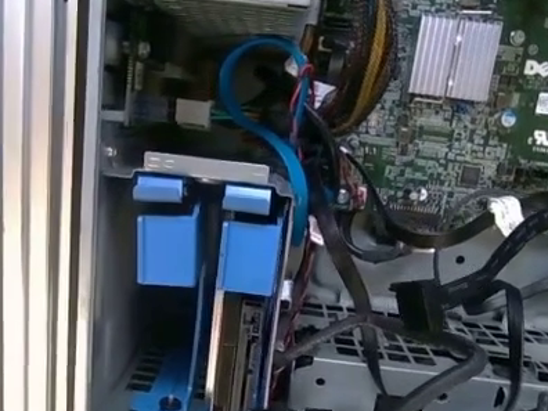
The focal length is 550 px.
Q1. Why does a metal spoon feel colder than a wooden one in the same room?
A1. Metal conducts heat away from your hand faster than wood does.

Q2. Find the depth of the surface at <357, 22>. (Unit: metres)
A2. 0.24 m

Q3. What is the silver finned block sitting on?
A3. The green circuit board

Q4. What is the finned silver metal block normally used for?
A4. Drawing heat away from a chip

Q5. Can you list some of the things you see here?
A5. Circuit board, heatsink, cables, blue plastic brackets, metal case

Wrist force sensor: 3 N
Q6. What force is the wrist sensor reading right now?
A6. 3 N

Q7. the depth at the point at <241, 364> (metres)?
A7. 0.21 m

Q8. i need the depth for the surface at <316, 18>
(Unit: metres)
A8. 0.31 m

